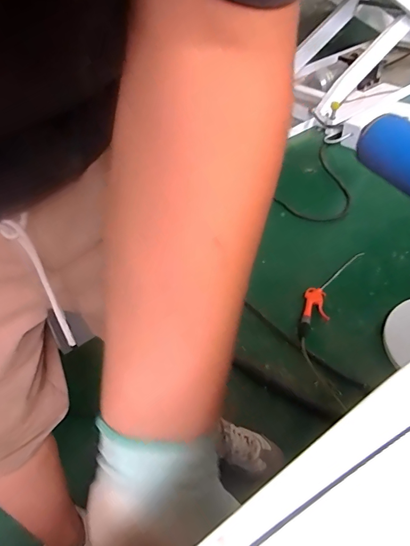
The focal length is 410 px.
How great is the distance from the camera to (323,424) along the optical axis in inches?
39.14

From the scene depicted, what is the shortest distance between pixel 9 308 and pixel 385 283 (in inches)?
48.29

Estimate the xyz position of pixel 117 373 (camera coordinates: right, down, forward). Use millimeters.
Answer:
(-48, 55, 226)

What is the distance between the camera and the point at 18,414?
54.5 centimetres

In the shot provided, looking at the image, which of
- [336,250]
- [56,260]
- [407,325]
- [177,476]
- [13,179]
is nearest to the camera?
[177,476]

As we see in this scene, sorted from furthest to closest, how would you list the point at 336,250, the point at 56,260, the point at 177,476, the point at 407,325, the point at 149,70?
the point at 336,250 → the point at 407,325 → the point at 56,260 → the point at 177,476 → the point at 149,70

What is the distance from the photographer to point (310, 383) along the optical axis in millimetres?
1098

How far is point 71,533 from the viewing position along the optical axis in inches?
30.18

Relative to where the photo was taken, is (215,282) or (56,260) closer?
(215,282)

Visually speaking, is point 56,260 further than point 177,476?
Yes

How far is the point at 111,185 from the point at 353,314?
48.96 inches

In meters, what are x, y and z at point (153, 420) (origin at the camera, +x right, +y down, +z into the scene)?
(-0.028, 0.079, 0.219)

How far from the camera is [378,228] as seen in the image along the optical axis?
1589 millimetres

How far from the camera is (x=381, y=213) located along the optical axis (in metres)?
1.628

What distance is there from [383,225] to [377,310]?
0.440m

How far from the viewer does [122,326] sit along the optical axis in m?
0.222

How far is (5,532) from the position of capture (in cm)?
87.5

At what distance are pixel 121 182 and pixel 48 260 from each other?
0.759 feet

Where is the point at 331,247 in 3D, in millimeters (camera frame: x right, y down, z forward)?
(495, -101, 1602)

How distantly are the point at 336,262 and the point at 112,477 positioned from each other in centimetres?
142.7

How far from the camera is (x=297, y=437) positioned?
1.005 meters

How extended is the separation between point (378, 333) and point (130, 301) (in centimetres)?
118.8
